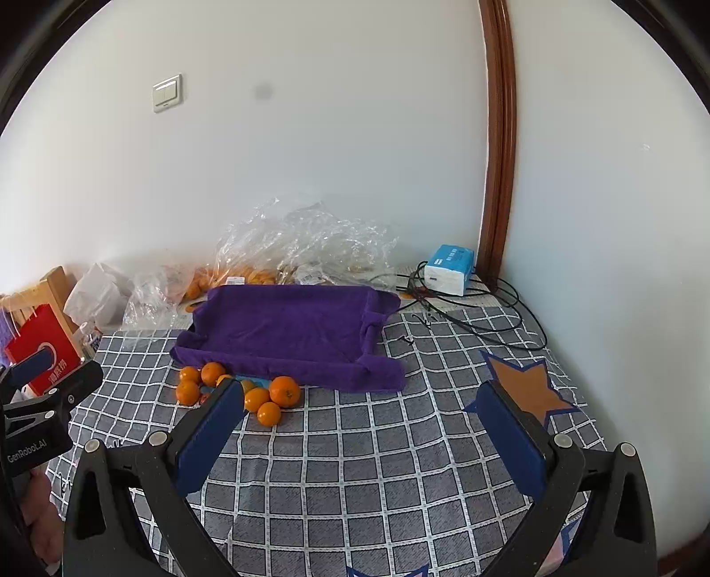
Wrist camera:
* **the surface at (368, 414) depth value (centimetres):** 33
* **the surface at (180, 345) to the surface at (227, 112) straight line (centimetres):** 51
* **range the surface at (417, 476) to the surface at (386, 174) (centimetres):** 58
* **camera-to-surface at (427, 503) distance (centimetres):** 23
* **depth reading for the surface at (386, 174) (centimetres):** 58
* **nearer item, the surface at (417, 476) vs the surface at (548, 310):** surface at (417, 476)
